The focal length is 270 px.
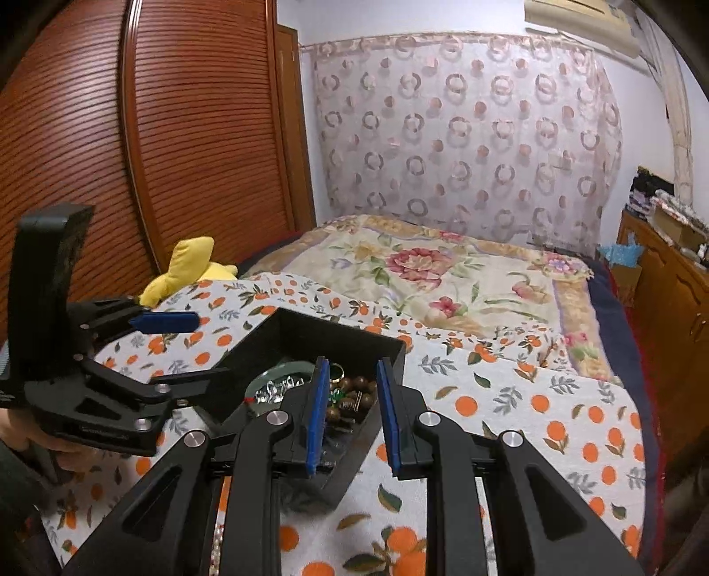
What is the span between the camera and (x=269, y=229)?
3.916 ft

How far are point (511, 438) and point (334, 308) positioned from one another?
63.9 centimetres

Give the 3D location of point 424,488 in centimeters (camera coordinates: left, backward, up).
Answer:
(-5.1, -15.5, -13.5)

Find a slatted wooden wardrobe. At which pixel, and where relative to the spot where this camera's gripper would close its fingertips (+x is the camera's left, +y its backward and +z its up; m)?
(177,133), offset (0.589, -0.518, 0.593)

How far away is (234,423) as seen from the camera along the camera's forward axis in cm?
20.5

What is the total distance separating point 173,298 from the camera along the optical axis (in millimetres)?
402

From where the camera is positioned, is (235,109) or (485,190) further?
(485,190)

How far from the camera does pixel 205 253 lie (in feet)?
1.954

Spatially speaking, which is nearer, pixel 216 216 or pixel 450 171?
pixel 216 216

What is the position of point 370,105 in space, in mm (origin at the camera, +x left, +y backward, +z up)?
(-128, -1643, 1423)

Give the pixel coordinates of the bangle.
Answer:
(283,370)

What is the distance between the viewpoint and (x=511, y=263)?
989mm

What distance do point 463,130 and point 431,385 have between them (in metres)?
1.864

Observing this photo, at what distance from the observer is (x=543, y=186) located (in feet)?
4.575

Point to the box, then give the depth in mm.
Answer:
(336,329), 230 mm

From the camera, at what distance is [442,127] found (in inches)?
60.24

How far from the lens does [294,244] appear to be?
1160mm

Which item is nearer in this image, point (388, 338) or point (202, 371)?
point (202, 371)

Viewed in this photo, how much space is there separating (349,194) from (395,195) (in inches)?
15.63

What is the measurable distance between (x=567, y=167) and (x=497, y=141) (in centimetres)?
52.5
